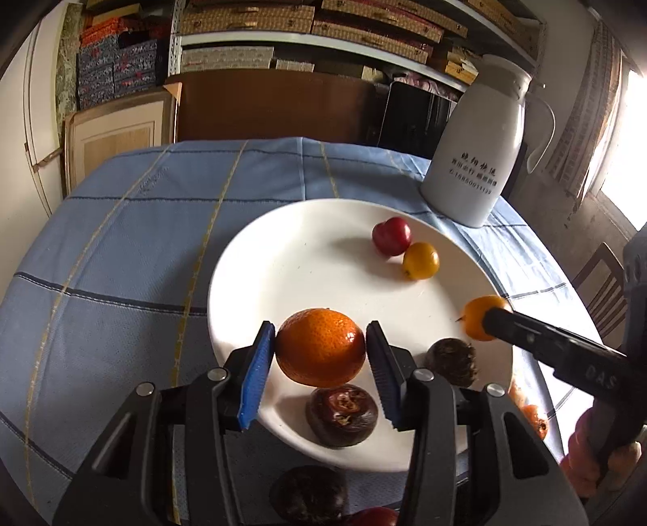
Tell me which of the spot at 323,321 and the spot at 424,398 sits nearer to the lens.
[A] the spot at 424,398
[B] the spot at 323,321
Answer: A
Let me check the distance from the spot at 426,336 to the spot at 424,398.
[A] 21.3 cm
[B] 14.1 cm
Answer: B
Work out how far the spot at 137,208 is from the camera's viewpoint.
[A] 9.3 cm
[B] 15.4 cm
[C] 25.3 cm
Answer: C
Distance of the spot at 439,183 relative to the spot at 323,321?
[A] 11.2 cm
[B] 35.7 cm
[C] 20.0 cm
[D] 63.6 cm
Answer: B
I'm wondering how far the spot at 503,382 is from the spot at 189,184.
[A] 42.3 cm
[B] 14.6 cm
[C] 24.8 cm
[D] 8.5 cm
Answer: A
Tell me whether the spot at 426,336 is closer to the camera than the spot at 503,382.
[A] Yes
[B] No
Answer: B
